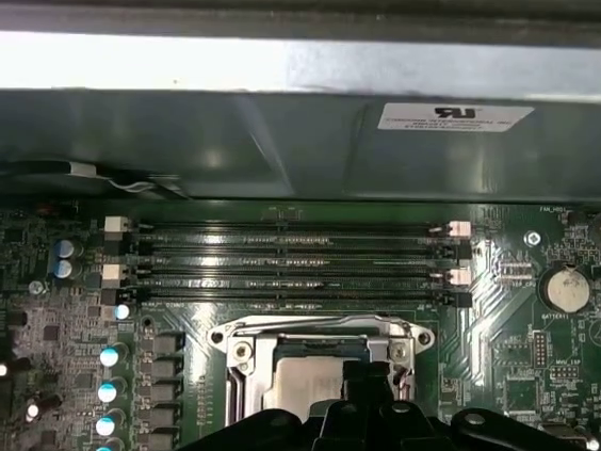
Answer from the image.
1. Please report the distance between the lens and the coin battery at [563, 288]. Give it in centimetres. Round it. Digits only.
19
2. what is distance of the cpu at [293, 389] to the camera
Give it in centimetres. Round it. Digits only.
18
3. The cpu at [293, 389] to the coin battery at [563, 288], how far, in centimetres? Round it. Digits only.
13
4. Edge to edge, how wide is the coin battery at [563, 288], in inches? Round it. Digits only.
1
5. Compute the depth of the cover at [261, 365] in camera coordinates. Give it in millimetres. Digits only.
184
